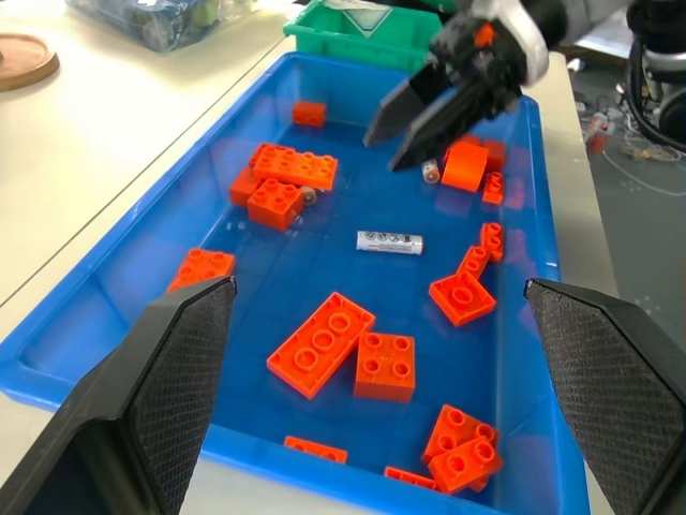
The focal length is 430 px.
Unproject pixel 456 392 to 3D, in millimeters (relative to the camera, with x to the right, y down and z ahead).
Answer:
(61, 70, 231)

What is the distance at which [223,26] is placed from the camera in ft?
1.944

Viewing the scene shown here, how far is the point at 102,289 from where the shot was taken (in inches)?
8.34

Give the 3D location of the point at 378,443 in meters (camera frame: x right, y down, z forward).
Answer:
(0.018, 0.090, 0.211)

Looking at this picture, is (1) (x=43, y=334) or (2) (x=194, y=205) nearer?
(1) (x=43, y=334)

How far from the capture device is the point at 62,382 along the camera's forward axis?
0.168 meters

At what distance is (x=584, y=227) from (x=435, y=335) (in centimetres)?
18.5

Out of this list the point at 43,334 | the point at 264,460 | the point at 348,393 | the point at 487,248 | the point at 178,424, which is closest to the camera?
the point at 178,424

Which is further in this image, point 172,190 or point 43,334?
point 172,190

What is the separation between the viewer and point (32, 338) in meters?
0.178

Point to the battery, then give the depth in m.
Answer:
[388,241], 0.295 m

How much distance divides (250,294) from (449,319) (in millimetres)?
124

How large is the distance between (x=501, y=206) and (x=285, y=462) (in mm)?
266

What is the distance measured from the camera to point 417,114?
320 millimetres

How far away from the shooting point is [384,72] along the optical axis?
0.383m

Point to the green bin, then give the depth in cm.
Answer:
(332, 42), 39.6 cm

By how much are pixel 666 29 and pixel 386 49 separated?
0.690 ft

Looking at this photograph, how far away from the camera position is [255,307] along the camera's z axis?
261 mm

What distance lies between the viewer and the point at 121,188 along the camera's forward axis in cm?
33.5
